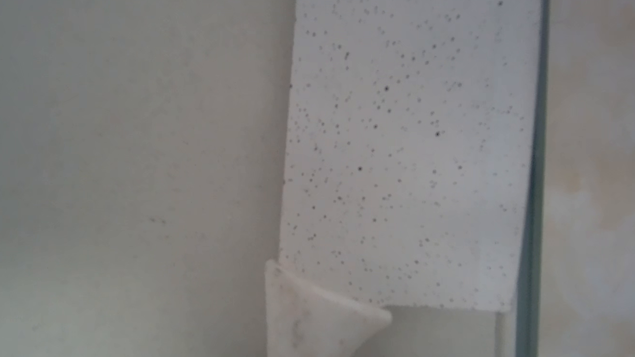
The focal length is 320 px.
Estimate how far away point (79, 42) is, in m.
0.091
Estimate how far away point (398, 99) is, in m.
0.093
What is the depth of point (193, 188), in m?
0.096
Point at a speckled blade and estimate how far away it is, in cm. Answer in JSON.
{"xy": [418, 9], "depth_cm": 9.3}
